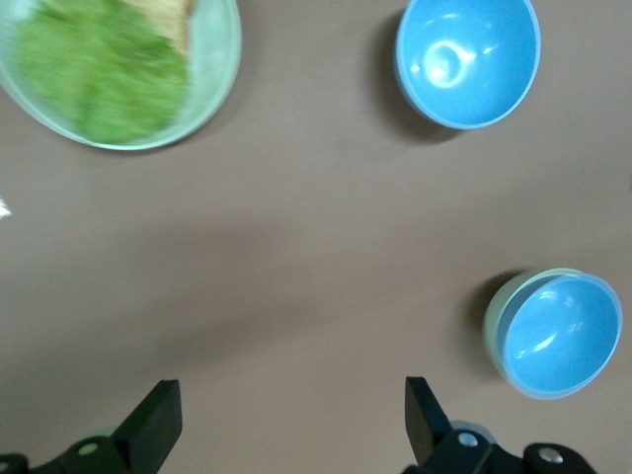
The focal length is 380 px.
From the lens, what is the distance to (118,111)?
31.7 cm

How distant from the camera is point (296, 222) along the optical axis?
391 millimetres

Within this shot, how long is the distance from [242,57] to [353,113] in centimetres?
11.7

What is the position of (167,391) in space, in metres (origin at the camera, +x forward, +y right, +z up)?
(0.137, -0.055, -0.054)

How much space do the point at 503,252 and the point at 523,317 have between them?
77 millimetres

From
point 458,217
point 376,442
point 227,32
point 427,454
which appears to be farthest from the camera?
point 376,442

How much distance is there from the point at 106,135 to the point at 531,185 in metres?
0.432

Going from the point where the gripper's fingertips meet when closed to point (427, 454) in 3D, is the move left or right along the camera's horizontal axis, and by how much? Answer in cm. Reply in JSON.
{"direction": "right", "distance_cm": 4.3}

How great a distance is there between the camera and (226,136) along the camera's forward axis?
1.202ft

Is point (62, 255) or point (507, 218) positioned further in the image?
point (507, 218)

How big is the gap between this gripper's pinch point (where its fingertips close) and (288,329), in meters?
0.248

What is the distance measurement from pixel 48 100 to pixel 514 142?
44.6cm

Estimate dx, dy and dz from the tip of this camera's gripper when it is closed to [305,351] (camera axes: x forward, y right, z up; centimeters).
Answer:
(25.3, -0.4, -5.7)

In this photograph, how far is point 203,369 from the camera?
403mm

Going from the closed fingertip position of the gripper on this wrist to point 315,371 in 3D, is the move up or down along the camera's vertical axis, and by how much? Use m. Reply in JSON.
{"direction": "down", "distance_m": 0.082}

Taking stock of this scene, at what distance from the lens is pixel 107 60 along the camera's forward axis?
1.013 feet

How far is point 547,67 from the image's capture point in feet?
1.330

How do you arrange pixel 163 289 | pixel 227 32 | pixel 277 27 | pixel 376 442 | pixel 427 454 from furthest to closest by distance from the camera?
pixel 376 442, pixel 163 289, pixel 277 27, pixel 227 32, pixel 427 454

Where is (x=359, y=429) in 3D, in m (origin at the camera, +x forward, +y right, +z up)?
(0.444, 0.048, -0.219)

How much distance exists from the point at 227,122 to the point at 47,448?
379 mm

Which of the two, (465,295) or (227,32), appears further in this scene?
(465,295)

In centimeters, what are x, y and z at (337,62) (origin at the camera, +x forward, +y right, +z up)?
(37.1, 1.8, 17.4)

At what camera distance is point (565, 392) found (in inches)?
15.92

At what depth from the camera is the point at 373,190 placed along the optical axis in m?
0.398

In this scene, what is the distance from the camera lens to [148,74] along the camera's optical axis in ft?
1.031

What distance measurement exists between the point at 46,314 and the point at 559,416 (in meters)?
0.606
